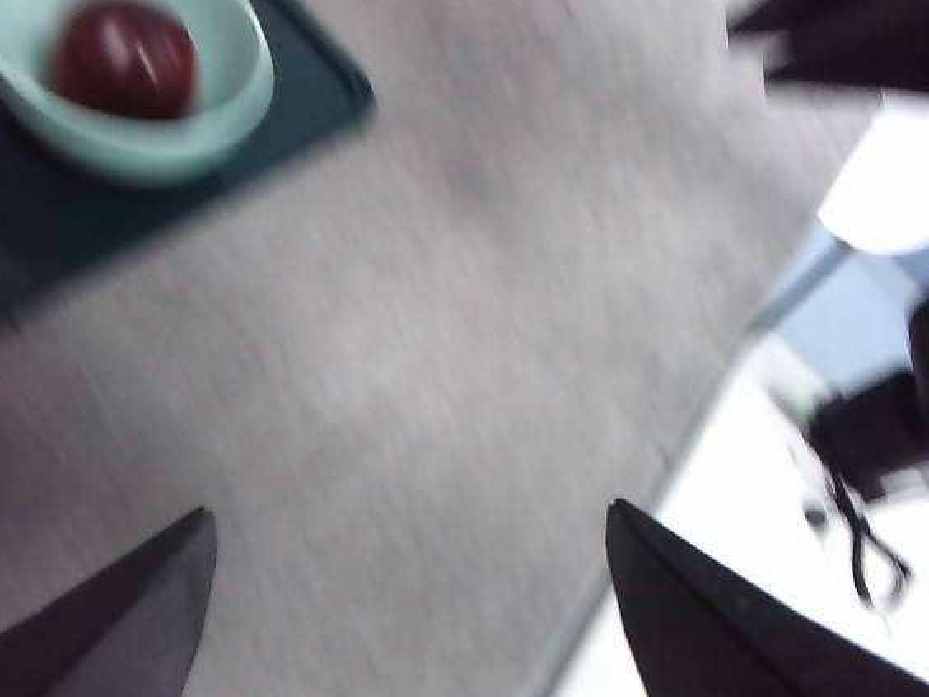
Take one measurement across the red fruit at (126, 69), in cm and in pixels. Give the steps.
Real span ~ 5.1 cm
Opposite edges: (112, 113), (148, 5)
Span in the image = sqrt((148 - 112)**2 + (113 - 5)**2) = 114 px
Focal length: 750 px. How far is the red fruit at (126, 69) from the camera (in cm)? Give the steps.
Depth = focal length * real span / span in the image = 750 * 5.1 / 114 = 33.6 cm
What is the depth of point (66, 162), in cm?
33.8
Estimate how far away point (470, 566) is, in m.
0.340
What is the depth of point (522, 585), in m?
0.347
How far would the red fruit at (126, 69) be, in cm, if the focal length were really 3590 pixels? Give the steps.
Depth = focal length * real span / span in the image = 3590 * 5.1 / 114 = 160.6 cm
